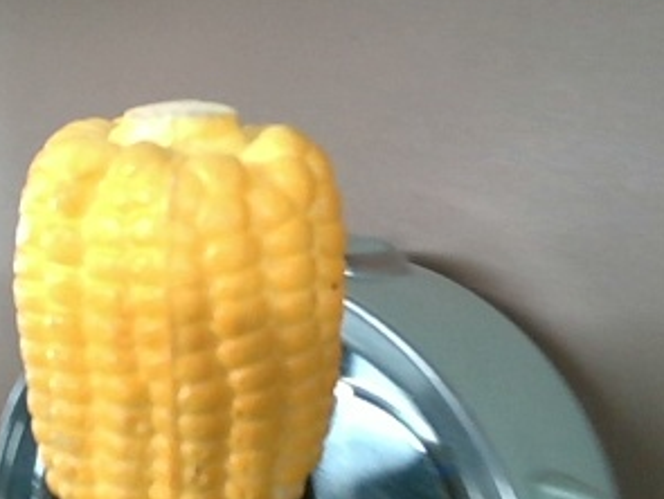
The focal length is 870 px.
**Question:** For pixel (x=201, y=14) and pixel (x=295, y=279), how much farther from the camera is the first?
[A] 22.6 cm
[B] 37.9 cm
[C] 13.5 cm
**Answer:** [B] 37.9 cm

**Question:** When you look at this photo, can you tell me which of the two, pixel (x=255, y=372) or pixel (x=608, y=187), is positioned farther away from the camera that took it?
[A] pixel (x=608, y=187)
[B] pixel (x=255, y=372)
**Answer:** [A] pixel (x=608, y=187)

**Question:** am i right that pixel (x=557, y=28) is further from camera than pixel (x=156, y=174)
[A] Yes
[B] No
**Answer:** [A] Yes

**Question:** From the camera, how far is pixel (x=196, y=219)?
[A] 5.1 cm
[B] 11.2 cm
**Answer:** [B] 11.2 cm

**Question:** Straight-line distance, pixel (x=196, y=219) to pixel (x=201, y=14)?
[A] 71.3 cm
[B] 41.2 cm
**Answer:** [B] 41.2 cm

